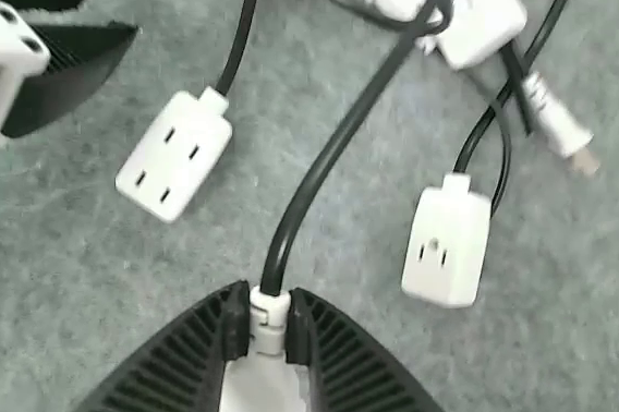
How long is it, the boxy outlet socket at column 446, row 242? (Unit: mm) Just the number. 61
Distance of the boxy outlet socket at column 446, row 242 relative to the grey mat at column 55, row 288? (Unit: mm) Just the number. 180
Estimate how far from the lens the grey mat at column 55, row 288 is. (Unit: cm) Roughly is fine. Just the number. 23
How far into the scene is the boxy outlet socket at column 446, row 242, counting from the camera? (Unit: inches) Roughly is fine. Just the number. 9
